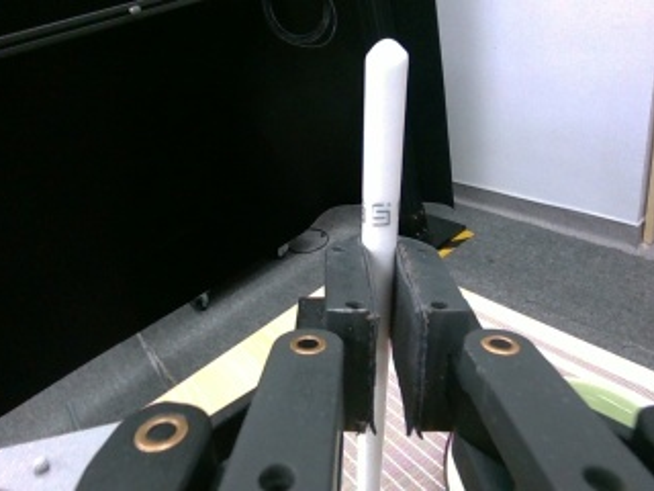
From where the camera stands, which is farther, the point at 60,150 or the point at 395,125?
the point at 60,150

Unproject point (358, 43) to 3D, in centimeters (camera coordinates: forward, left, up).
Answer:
(160.1, -11.5, 73.0)

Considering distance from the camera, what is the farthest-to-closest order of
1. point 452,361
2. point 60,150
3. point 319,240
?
1. point 319,240
2. point 60,150
3. point 452,361

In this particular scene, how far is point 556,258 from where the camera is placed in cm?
144.9

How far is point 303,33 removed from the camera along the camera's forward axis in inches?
57.16

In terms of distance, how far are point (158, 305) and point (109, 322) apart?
0.16m

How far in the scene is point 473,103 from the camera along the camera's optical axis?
5.496 feet

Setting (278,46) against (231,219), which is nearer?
(278,46)

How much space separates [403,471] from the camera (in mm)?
398

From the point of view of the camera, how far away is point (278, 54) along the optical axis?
1435 mm

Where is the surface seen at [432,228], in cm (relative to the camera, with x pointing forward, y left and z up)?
(176.4, -42.0, 6.9)

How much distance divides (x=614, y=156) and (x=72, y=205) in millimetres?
1598

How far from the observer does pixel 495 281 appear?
1.44m

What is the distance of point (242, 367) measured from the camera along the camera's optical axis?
573 millimetres

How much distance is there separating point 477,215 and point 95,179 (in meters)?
1.38

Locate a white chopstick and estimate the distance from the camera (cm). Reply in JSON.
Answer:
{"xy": [381, 144], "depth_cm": 8.7}

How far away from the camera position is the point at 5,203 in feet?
3.73

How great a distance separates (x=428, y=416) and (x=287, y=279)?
163.4 cm
